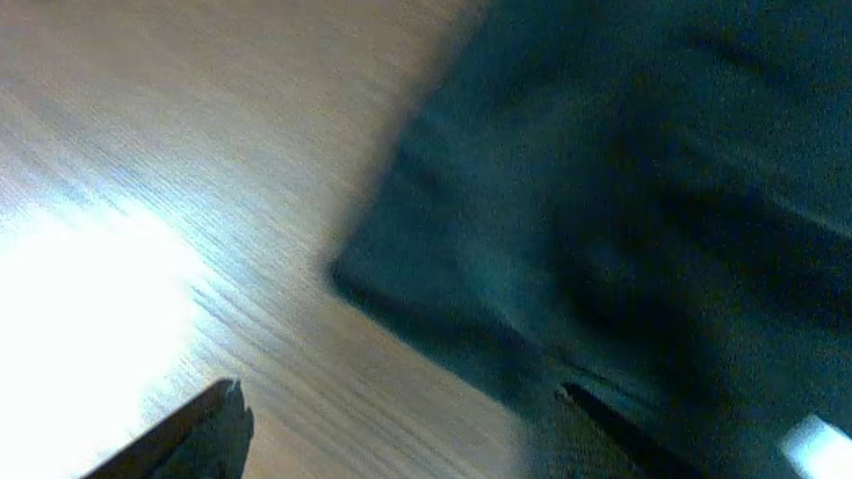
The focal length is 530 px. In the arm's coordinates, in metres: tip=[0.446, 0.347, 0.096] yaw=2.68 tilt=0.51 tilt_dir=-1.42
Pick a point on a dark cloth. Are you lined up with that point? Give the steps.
Dark cloth: at (636, 234)
Going straight down, the gripper lands at: (481, 309)
Gap right in the picture ≈ 0.050 m
Gap up in the picture ≈ 0.028 m
Picture right, in the arm's axes = (cos(yaw), sin(yaw)) = (cos(2.68), sin(2.68)) = (-0.895, 0.445)
Picture up, in the arm's axes = (-sin(yaw), cos(yaw)) = (-0.445, -0.895)
Move = gap right × picture right + gap up × picture up = 0.050 × (-0.895, 0.445) + 0.028 × (-0.445, -0.895) = (-0.057, -0.003) m
Goal = tip + move = (0.446, 0.347) + (-0.057, -0.003) = (0.389, 0.344) m
Length of the move = √((-0.057)² + (-0.003)²) = 0.057 m
Lined up (within 0.02 m)? 0.057 ≥ 0.02, so no
